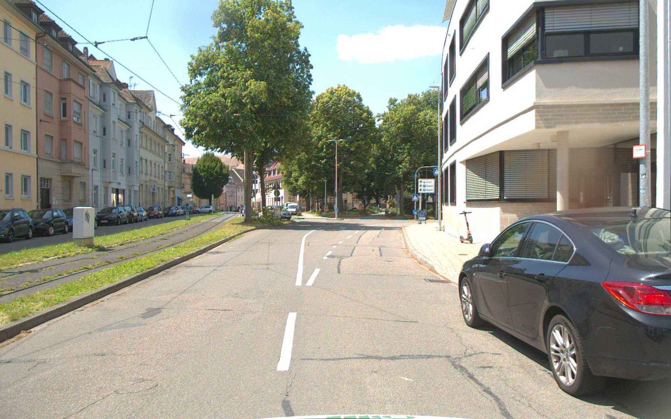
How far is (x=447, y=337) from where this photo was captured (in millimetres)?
6798

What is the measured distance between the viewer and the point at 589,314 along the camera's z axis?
443 cm

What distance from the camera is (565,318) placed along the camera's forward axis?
4.87 metres

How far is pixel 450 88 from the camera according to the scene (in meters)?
29.9

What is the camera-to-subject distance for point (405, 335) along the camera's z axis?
681 cm

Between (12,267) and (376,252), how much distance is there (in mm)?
11250

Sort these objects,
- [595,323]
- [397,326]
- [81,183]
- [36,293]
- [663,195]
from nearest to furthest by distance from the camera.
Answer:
1. [595,323]
2. [397,326]
3. [663,195]
4. [36,293]
5. [81,183]

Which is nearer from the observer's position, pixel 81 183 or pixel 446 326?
pixel 446 326

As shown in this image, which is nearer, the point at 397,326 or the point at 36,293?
the point at 397,326

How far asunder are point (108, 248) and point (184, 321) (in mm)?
16332

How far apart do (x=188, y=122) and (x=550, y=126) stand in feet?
106

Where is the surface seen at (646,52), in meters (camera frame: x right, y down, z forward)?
(4.89, -2.35, 9.03)

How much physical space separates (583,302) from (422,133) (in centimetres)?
7276

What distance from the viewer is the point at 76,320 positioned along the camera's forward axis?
8.07 metres

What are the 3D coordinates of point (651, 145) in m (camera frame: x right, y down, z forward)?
(4.95, -0.92, 8.98)

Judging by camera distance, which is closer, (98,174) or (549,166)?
(549,166)

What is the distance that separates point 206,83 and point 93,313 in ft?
114

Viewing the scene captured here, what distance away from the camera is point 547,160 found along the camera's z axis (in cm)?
2021

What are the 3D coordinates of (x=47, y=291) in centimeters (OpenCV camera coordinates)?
(-551, 152, 1058)

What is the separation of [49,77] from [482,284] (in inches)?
1743

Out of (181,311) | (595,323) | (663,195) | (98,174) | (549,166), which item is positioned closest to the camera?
(595,323)

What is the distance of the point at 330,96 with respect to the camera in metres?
73.5

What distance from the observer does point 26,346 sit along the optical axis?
655 centimetres
